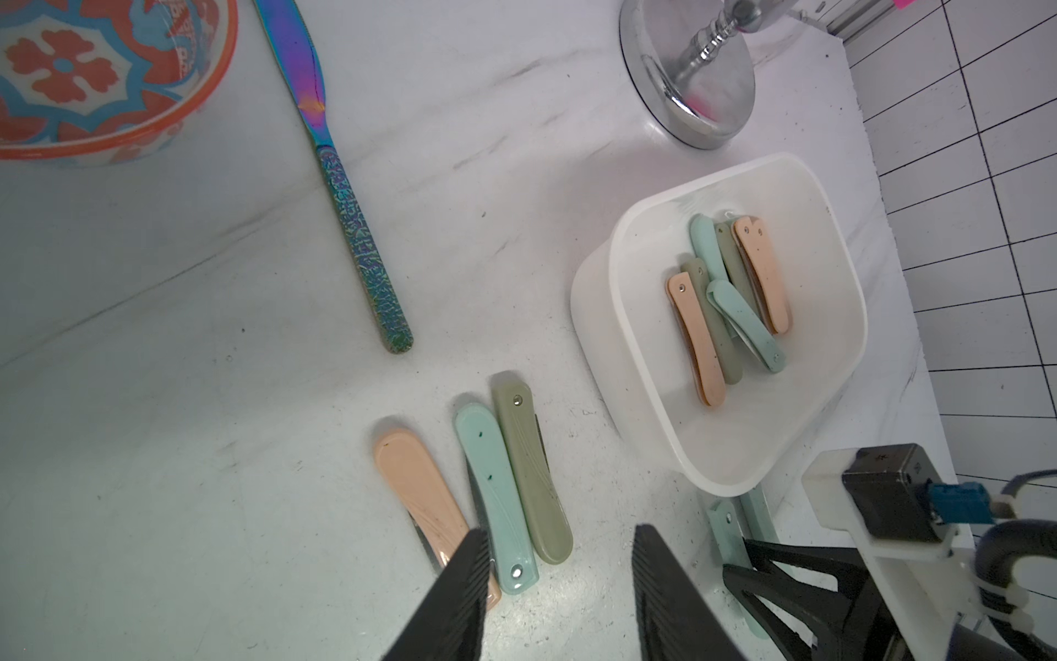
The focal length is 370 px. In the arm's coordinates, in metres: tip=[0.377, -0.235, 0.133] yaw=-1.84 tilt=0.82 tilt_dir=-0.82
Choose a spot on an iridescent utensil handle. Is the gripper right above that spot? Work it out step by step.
Iridescent utensil handle: pixel (391, 320)
Where the gripper would land: (445, 480)
Gap right in the picture ≈ -0.031 m
Gap up in the picture ≈ 0.074 m
Picture right, in the arm's axes = (cos(yaw), sin(yaw)) = (cos(-1.84), sin(-1.84)) = (-0.266, -0.964)
Picture up, in the arm's axes = (-sin(yaw), cos(yaw)) = (0.964, -0.266)
Move = gap right * picture right + gap up * picture up = -0.031 * (-0.266, -0.964) + 0.074 * (0.964, -0.266) = (0.080, 0.010) m
New position = tip + move = (0.377, -0.235) + (0.080, 0.010) = (0.457, -0.225) m
Length of the move = sqrt(0.080^2 + 0.010^2) = 0.081 m
Lined up (within 0.02 m)? 0.081 >= 0.02, so no
